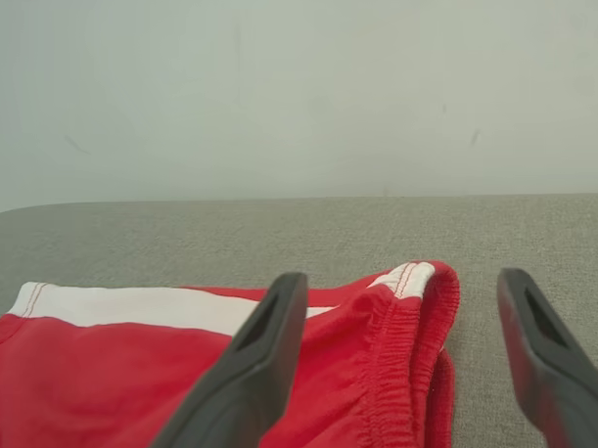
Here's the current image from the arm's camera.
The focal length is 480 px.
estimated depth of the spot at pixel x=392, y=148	55.5 cm
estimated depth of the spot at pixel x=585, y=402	6.4 cm
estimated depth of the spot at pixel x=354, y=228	37.0 cm
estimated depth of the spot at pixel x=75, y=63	66.8 cm
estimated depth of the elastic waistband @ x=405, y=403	15.8 cm
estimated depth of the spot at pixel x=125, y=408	24.2 cm
